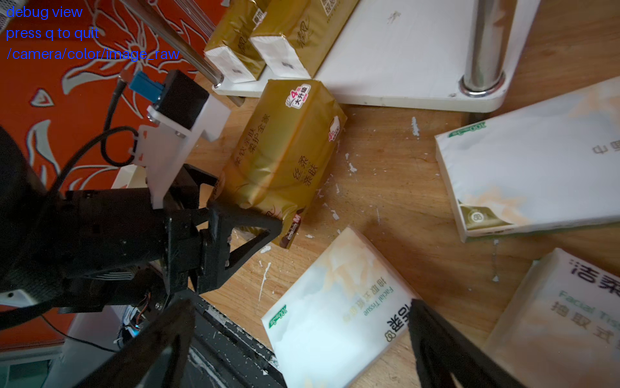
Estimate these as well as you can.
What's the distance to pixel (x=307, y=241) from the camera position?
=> 11.6 in
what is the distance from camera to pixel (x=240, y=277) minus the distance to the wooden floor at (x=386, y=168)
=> 2.4 in
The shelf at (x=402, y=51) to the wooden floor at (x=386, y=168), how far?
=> 4.8 in
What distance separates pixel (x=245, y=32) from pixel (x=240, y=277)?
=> 14.3 in
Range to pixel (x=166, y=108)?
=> 6.2 in
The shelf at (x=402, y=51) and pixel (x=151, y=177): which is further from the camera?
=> The shelf at (x=402, y=51)
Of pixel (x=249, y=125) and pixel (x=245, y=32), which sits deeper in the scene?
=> Pixel (x=245, y=32)
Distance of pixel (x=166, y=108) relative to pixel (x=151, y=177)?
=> 1.9 in
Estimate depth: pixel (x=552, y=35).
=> 8.9 in
